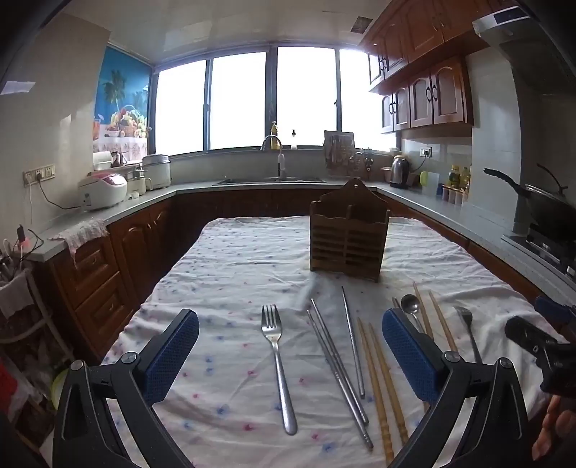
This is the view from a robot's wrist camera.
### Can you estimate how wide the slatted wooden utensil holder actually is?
~14.4 centimeters.

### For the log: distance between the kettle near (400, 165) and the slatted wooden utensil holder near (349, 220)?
~133.2 centimeters.

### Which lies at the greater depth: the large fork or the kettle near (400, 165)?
The kettle.

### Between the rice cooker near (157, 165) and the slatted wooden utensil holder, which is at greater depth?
The rice cooker.

